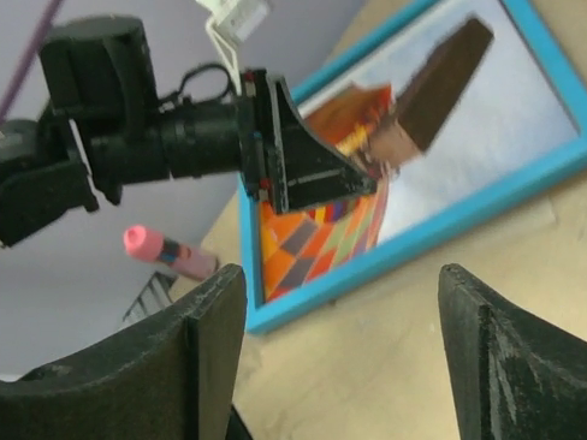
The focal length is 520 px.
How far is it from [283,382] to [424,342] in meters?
0.18

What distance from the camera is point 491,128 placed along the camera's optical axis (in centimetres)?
51.7

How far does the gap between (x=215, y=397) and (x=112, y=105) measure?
0.28 metres

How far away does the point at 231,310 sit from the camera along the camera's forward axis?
0.13 metres

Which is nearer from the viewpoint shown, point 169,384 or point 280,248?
point 169,384

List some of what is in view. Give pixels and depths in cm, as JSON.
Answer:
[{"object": "pink marker", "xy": [159, 248], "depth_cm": 69.2}]

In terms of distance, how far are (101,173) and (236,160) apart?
0.09m

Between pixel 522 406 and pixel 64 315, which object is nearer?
pixel 522 406

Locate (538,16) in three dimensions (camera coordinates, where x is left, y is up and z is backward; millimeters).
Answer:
(-261, 218, -532)

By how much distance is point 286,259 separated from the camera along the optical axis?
65.4 cm

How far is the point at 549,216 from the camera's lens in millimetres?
441

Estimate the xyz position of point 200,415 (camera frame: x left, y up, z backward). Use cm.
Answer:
(1.8, -3.8, -10.3)

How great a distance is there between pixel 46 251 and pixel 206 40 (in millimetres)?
368

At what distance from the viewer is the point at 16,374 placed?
82.1 centimetres

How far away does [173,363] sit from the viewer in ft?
0.29

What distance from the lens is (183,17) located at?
705 mm

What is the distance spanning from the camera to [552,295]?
0.41m
